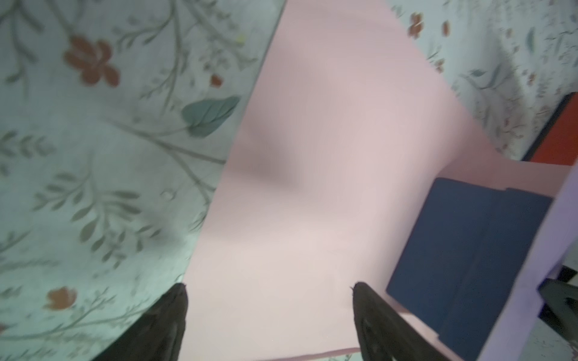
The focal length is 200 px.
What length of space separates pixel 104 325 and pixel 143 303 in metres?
0.02

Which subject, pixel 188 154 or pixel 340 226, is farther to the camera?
pixel 340 226

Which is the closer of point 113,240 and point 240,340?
point 113,240

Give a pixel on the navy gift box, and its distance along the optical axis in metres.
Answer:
(469, 259), 0.166 metres

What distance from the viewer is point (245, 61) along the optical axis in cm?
10.8

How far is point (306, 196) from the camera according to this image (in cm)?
14.2

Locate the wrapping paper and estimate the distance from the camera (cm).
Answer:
(312, 187), 14.3 cm

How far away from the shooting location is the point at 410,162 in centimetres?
17.9

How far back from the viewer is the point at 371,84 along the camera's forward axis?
144mm

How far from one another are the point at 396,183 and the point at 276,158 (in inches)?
4.68

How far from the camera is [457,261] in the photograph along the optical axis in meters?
0.17

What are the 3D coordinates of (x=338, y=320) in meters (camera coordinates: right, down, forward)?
(0.059, 0.123, 0.186)

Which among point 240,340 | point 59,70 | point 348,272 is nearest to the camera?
point 59,70

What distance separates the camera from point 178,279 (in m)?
0.12

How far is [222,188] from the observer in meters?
0.12

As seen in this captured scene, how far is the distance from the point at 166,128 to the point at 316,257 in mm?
130

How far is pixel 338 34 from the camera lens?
0.414ft

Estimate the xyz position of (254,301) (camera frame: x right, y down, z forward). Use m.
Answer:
(-0.015, 0.081, 0.142)

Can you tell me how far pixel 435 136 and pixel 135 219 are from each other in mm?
242
